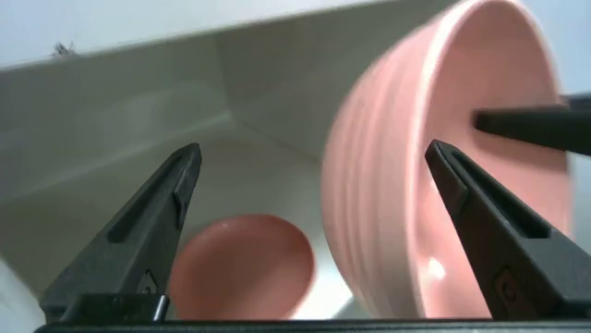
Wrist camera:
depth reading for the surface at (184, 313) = 312 mm
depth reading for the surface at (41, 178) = 497 mm
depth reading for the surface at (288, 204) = 473 mm
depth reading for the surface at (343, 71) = 420 mm
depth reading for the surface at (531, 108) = 158 mm
